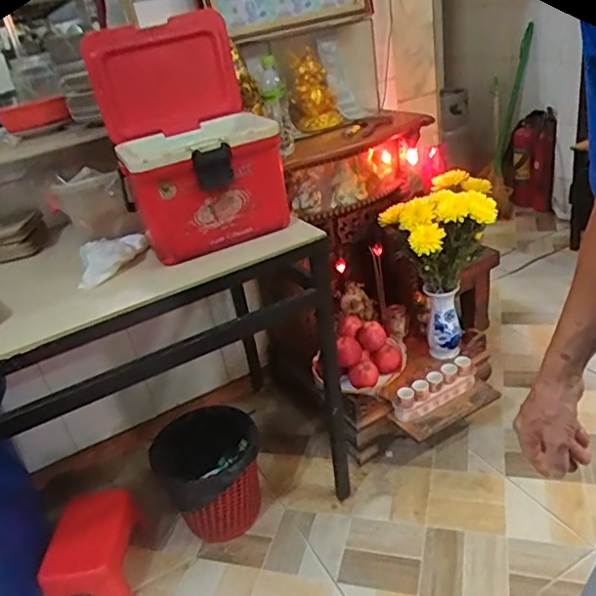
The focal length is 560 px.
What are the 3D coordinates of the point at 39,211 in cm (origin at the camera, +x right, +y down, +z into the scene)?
(-58.8, -19.6, 126.1)

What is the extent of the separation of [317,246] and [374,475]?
662 mm

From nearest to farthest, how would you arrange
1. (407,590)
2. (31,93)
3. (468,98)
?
(407,590)
(31,93)
(468,98)

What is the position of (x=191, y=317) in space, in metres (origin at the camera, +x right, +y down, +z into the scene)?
(-0.304, 0.054, 1.580)

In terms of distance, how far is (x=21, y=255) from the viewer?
1.23m

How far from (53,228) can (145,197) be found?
458 millimetres

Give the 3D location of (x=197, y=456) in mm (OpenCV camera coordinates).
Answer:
(-235, 373, 1302)

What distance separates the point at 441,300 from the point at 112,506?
94.9cm

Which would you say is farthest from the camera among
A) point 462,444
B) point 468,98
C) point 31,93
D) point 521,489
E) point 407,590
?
point 468,98

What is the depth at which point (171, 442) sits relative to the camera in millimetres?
1319

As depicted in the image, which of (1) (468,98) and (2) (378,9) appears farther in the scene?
(1) (468,98)

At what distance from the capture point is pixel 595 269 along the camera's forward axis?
47.3 cm

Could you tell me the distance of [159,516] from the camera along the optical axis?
1412mm

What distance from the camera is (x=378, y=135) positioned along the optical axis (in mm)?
1374

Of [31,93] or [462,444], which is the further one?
[31,93]

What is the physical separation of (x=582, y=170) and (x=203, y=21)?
167.7 centimetres

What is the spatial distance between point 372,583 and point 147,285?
0.77 metres

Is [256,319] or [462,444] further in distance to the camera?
[462,444]

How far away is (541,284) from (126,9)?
1598 millimetres

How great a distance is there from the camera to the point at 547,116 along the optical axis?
2.38m

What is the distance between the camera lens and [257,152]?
39.10 inches

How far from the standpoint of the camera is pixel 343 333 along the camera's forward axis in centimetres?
138.1

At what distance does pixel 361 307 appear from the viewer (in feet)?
5.53
